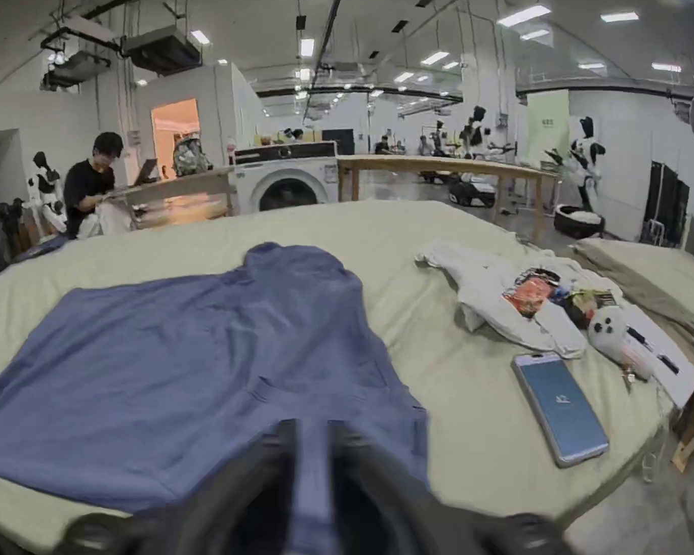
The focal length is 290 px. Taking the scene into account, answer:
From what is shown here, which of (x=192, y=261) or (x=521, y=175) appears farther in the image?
(x=521, y=175)

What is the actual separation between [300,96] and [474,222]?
798.2cm

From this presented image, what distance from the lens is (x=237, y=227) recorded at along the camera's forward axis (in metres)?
0.870

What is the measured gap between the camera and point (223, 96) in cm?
512.7

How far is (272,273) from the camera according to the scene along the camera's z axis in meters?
0.493

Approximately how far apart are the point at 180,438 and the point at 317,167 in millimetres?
1562

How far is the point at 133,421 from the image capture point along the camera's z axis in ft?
0.715

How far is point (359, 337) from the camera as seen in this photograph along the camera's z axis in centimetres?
34.2

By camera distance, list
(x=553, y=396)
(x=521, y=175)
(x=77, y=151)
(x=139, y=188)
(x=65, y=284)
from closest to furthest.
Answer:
(x=553, y=396) → (x=65, y=284) → (x=139, y=188) → (x=521, y=175) → (x=77, y=151)

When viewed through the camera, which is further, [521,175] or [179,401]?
[521,175]

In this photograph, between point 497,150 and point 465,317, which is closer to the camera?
point 465,317

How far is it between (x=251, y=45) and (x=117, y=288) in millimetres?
8598

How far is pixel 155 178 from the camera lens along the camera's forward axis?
171.9cm

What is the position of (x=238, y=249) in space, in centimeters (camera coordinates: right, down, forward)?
(-26.4, -7.1, 67.1)

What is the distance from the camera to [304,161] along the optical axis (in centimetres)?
153.1

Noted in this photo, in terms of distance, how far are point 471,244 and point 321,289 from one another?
0.430 m

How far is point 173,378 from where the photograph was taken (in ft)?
0.931

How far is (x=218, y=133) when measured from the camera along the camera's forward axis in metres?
5.423

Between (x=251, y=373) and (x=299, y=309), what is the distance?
136 millimetres

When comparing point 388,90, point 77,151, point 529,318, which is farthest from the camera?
point 388,90

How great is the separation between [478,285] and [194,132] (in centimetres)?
706.4

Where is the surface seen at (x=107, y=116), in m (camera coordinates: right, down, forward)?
(-4.864, -3.581, 3.994)

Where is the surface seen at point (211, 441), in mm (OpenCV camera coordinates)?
(-120, 149, 212)
